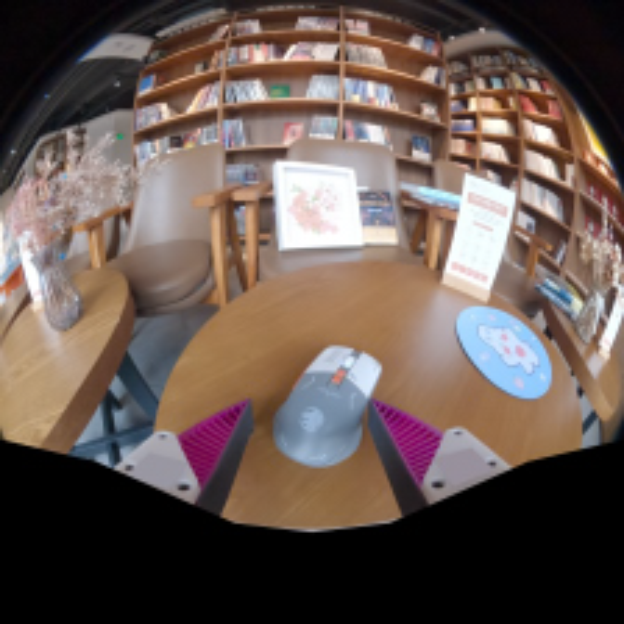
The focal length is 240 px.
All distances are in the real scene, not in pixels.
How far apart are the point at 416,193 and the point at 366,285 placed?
0.46 meters

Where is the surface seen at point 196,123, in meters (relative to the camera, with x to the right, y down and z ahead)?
(-0.962, -1.554, 1.375)

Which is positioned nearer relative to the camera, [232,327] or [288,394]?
[288,394]

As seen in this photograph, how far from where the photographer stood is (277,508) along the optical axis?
0.13 m

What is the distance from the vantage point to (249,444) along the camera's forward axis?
175 millimetres

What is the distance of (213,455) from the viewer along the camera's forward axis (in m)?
0.09

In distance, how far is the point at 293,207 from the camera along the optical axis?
0.70 m

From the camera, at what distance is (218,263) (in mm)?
704

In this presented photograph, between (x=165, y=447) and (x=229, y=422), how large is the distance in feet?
0.14

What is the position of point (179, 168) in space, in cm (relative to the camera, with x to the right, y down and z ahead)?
(-55.8, -60.0, 78.0)

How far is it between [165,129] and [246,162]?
0.89m

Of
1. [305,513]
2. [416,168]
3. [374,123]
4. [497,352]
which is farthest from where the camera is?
[416,168]

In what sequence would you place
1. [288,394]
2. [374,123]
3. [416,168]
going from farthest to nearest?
[416,168] → [374,123] → [288,394]

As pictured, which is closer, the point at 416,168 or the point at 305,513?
the point at 305,513

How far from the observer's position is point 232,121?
1.28m

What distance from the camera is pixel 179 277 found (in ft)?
1.96

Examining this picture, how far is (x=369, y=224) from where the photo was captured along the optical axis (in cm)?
81.3

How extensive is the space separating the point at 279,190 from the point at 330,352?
0.60 meters

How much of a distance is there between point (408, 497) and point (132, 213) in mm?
1222

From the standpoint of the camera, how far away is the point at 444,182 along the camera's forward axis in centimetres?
83.8

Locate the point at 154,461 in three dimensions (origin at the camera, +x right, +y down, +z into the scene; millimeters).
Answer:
(-65, 62, 69)

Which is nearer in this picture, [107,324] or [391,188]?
[107,324]

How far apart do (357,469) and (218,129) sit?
1.95 m
